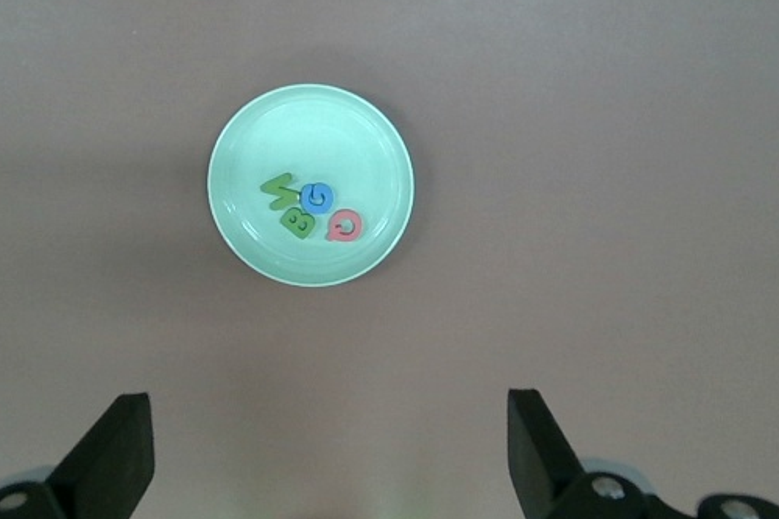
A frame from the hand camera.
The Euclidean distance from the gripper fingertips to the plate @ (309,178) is 0.44 metres.
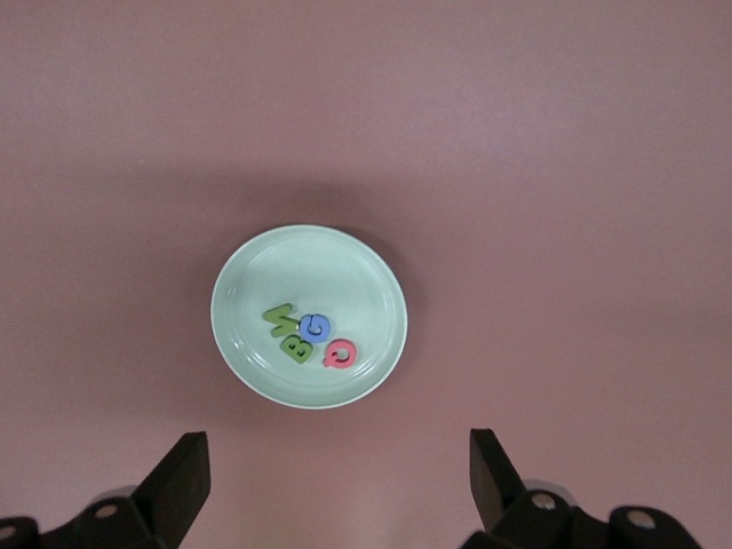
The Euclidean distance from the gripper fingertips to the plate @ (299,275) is 0.30 metres.
